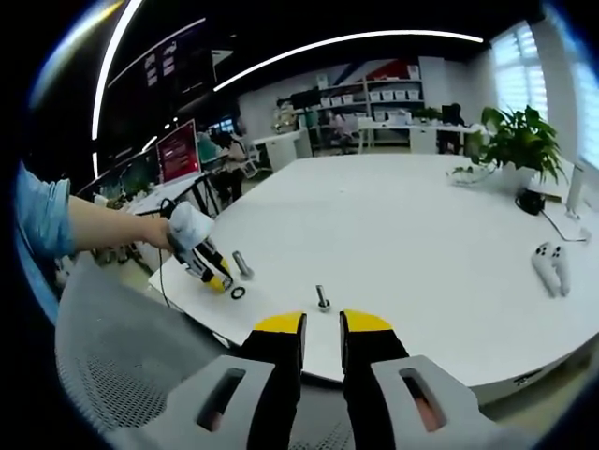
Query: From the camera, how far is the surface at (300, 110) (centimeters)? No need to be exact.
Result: The camera is 471 centimeters from the surface at (300, 110).
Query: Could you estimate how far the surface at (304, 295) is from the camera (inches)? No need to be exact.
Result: Looks like 14 inches.
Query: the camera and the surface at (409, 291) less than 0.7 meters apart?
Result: yes
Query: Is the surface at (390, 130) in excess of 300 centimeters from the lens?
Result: yes
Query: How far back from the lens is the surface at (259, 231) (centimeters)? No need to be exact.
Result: It's roughly 59 centimeters from the lens.
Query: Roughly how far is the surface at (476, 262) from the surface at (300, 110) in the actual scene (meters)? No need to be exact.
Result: Somewhere around 5.48 meters.
